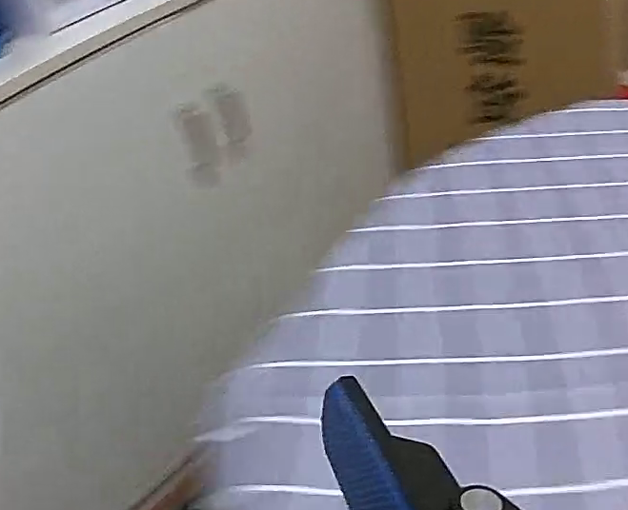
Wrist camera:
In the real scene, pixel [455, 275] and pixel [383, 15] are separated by 95cm, point to point.
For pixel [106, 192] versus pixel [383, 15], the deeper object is pixel [383, 15].
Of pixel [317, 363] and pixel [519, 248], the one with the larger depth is pixel [519, 248].
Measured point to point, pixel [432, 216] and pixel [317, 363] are 13cm apart.
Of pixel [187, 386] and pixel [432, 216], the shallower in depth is pixel [432, 216].
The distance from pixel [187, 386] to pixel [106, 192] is 38cm.
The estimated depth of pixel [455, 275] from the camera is 30cm.
